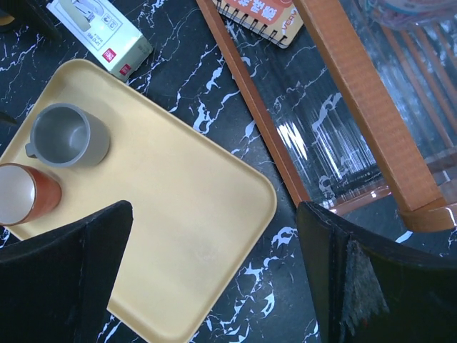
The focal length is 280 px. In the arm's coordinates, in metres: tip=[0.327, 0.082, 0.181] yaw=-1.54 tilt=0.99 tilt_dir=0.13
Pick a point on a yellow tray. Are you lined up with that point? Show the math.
Yellow tray: pixel (203, 206)
Where the gripper would land if lowered vertically: (238, 204)
Error right in the picture ≈ -0.039 m
Error up in the picture ≈ -0.004 m
Picture right, in the arm's axes = (cos(yaw), sin(yaw)) = (cos(-1.54), sin(-1.54)) = (0.031, -1.000)
Picture up, in the arm's axes = (-sin(yaw), cos(yaw)) = (1.000, 0.031)
Move = error right · picture right + error up · picture up = -0.039 · (0.031, -1.000) + (-0.004) · (1.000, 0.031) = (-0.005, 0.039) m
New position = tip + move = (0.327, 0.082) + (-0.005, 0.039) = (0.322, 0.121) m
Distance to move = √((-0.005)² + 0.039²) = 0.039 m
Lined up (within 0.02 m)? 0.039 ≥ 0.02, so no
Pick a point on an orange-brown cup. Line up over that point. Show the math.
Orange-brown cup: pixel (31, 193)
Where the gripper would land if lowered vertically: (238, 204)
Error right in the picture ≈ -0.207 m
Error up in the picture ≈ 0.010 m
Picture right, in the arm's axes = (cos(yaw), sin(yaw)) = (cos(-1.54), sin(-1.54)) = (0.031, -1.000)
Picture up, in the arm's axes = (-sin(yaw), cos(yaw)) = (1.000, 0.031)
Move = error right · picture right + error up · picture up = -0.207 · (0.031, -1.000) + 0.010 · (1.000, 0.031) = (0.004, 0.207) m
New position = tip + move = (0.327, 0.082) + (0.004, 0.207) = (0.331, 0.289) m
Distance to move = √(0.004² + 0.207²) = 0.207 m
Already lined up (within 0.02 m)? 0.207 ≥ 0.02, so no
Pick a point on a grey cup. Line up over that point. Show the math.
Grey cup: pixel (68, 137)
Where the gripper would land if lowered vertically: (238, 204)
Error right in the picture ≈ -0.197 m
Error up in the picture ≈ 0.076 m
Picture right, in the arm's axes = (cos(yaw), sin(yaw)) = (cos(-1.54), sin(-1.54)) = (0.031, -1.000)
Picture up, in the arm's axes = (-sin(yaw), cos(yaw)) = (1.000, 0.031)
Move = error right · picture right + error up · picture up = -0.197 · (0.031, -1.000) + 0.076 · (1.000, 0.031) = (0.070, 0.199) m
New position = tip + move = (0.327, 0.082) + (0.070, 0.199) = (0.397, 0.281) m
Distance to move = √(0.070² + 0.199²) = 0.211 m
Already lined up (within 0.02 m)? 0.211 ≥ 0.02, so no
